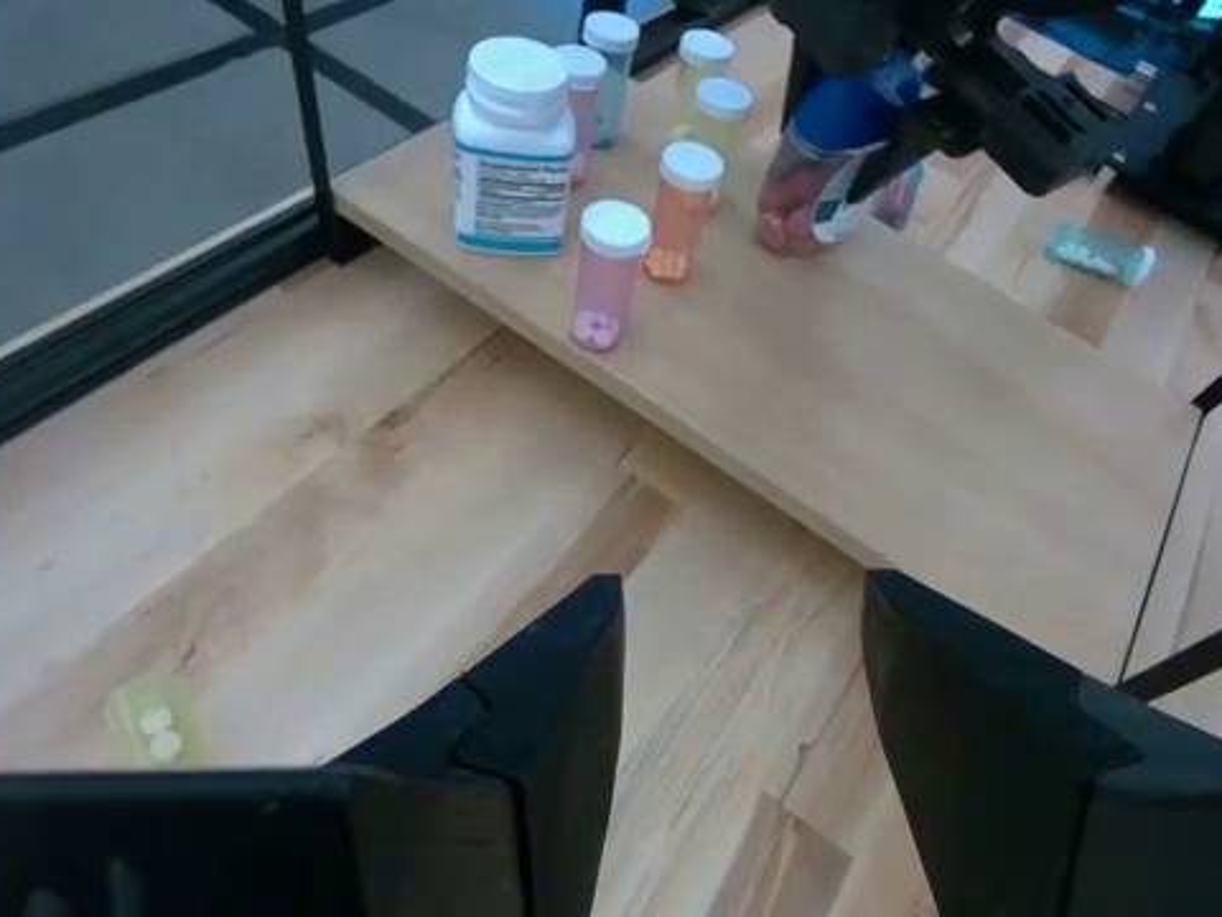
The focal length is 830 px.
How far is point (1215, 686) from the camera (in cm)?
37.5
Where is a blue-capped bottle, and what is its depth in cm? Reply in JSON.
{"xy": [849, 113], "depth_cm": 34.7}
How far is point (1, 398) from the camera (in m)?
0.319
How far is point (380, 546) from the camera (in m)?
0.330
